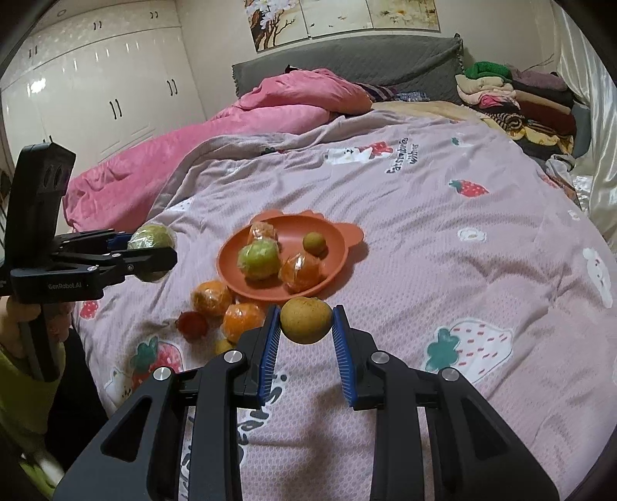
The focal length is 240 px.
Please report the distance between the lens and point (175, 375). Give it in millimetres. approx. 66 millimetres
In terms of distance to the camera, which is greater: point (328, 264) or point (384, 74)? point (384, 74)
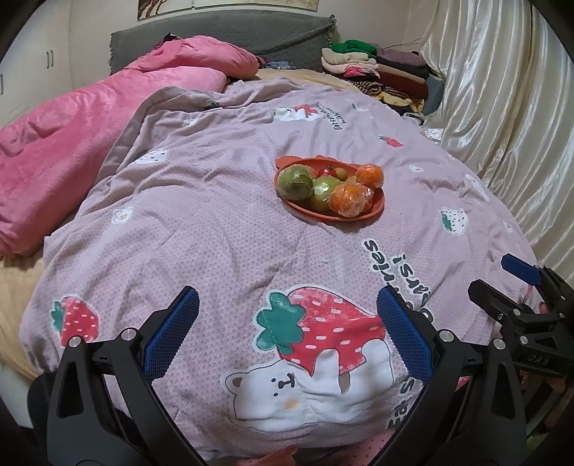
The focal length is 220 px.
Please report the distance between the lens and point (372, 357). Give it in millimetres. approx. 163 millimetres
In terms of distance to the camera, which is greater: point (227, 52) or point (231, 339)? point (227, 52)
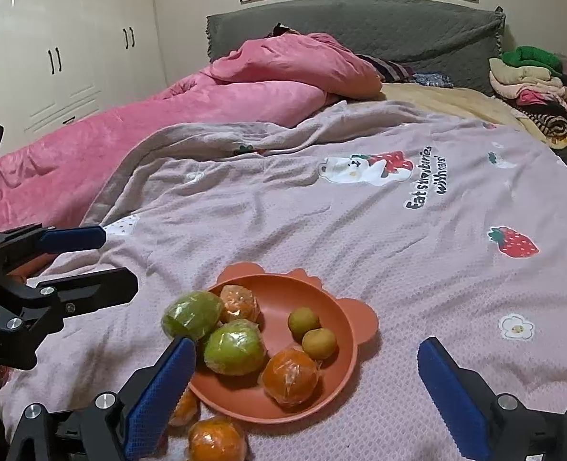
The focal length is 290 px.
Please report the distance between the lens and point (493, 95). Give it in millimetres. approx. 1360 millimetres
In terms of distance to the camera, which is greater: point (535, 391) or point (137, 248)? point (137, 248)
